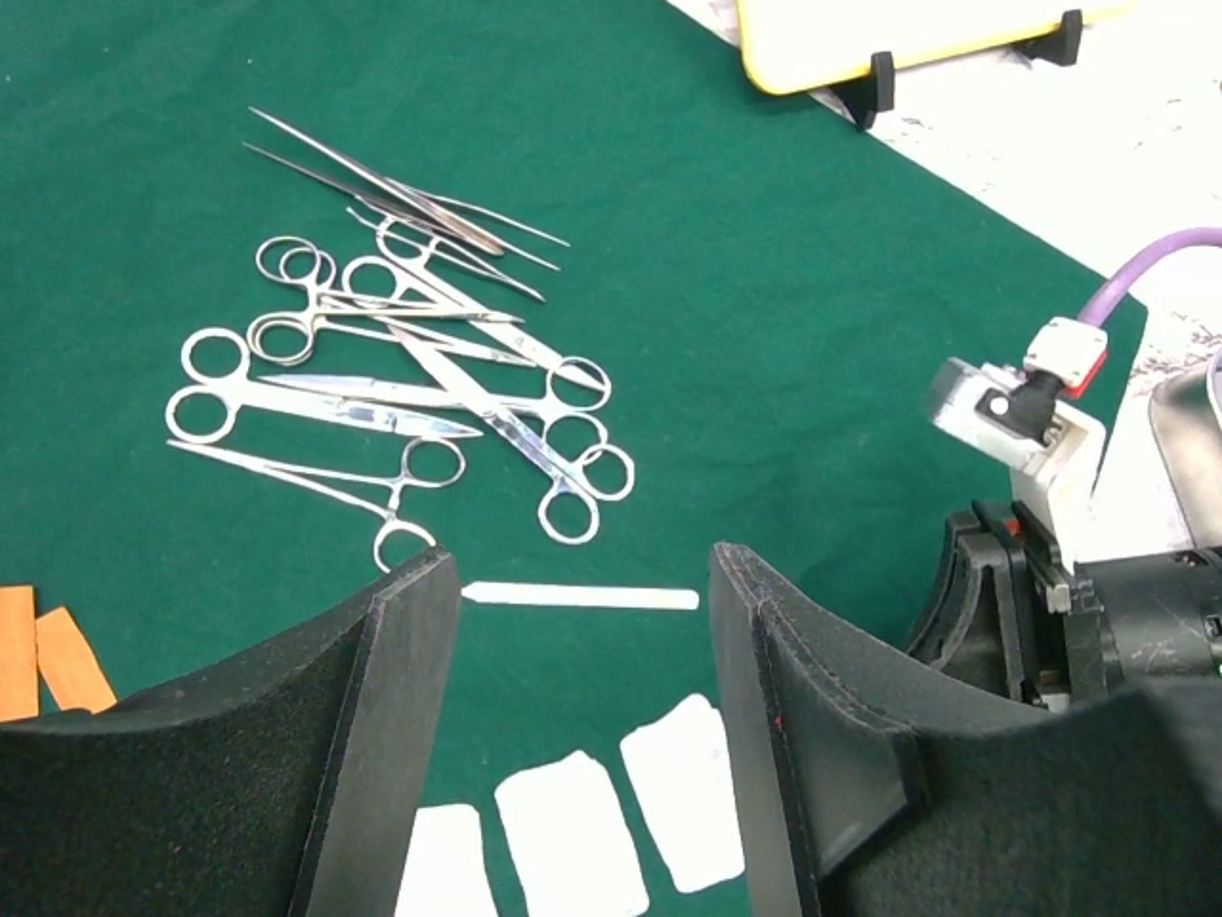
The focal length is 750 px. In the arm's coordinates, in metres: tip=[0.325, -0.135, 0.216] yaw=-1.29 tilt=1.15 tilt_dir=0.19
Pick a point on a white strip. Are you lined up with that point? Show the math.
White strip: at (569, 841)
Going straight down, the gripper lands at: (514, 623)
Gap right in the image: about 0.026 m
Gap up in the image: about -0.092 m
Image right, in the arm's axes = (cos(yaw), sin(yaw)) = (cos(-1.29), sin(-1.29)) = (0.277, -0.961)
Image up, in the arm's axes = (-sin(yaw), cos(yaw)) = (0.961, 0.277)
Move = gap right * image right + gap up * image up = 0.026 * (0.277, -0.961) + (-0.092) * (0.961, 0.277) = (-0.081, -0.050) m
Goal = tip + move = (0.325, -0.135) + (-0.081, -0.050) = (0.244, -0.185) m
Length of the move = sqrt((-0.081)^2 + (-0.050)^2) = 0.095 m
Lined up (within 0.02 m)? 0.095 >= 0.02, so no
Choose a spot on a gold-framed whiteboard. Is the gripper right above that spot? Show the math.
Gold-framed whiteboard: at (804, 46)
Going straight down, the gripper lands at: (514, 623)
Gap right in the image: about 0.142 m
Gap up in the image: about 0.300 m
Image right, in the arm's axes = (cos(yaw), sin(yaw)) = (cos(-1.29), sin(-1.29)) = (0.277, -0.961)
Image up, in the arm's axes = (-sin(yaw), cos(yaw)) = (0.961, 0.277)
Move = gap right * image right + gap up * image up = 0.142 * (0.277, -0.961) + 0.300 * (0.961, 0.277) = (0.328, -0.053) m
Goal = tip + move = (0.325, -0.135) + (0.328, -0.053) = (0.653, -0.188) m
Length of the move = sqrt(0.328^2 + (-0.053)^2) = 0.332 m
Lined up (within 0.02 m)? 0.332 >= 0.02, so no
